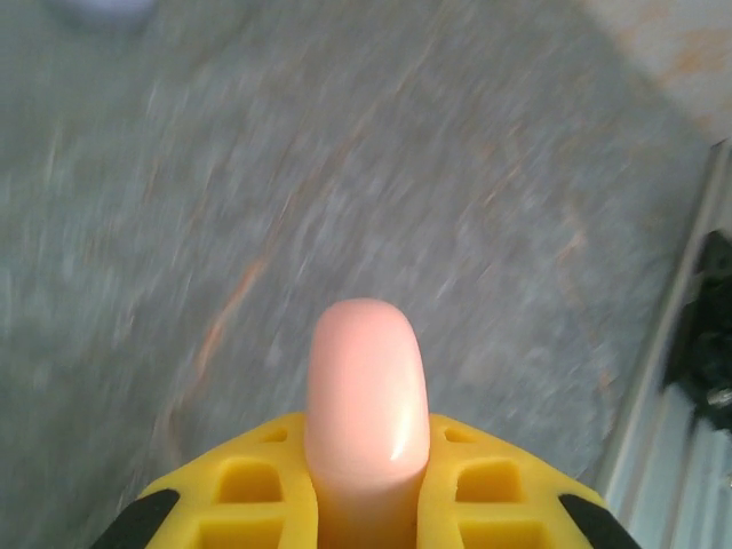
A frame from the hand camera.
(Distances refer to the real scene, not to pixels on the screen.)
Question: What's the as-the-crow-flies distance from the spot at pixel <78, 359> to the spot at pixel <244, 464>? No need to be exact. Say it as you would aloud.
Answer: Eleven centimetres

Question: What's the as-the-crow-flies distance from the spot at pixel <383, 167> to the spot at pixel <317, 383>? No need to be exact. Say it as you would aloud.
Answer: Twenty centimetres

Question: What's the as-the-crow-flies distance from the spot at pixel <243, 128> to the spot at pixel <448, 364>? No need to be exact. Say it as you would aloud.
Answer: Sixteen centimetres

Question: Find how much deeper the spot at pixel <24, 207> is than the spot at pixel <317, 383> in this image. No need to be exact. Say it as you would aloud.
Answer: Nine centimetres

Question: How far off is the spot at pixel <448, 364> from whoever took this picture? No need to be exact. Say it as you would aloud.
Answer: Twenty-two centimetres

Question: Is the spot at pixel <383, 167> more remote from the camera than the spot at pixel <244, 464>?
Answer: Yes

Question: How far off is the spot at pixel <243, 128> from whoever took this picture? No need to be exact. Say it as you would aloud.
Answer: Twenty-two centimetres

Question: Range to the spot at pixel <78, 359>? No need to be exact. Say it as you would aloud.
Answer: Fifteen centimetres

